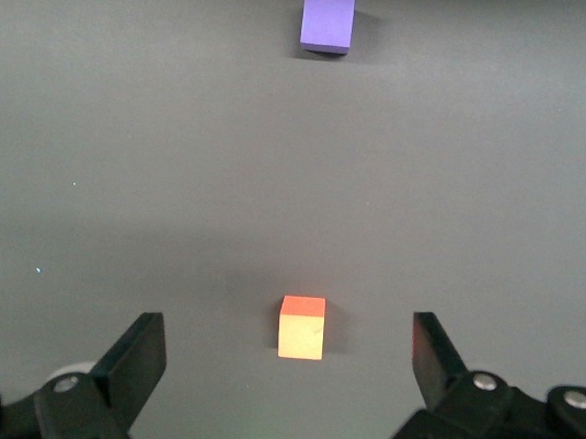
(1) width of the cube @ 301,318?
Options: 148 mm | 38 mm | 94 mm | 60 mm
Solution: 60 mm
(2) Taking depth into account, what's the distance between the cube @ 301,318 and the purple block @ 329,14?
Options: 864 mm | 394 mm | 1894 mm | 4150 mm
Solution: 394 mm
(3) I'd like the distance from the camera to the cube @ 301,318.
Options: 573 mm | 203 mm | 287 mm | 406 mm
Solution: 573 mm
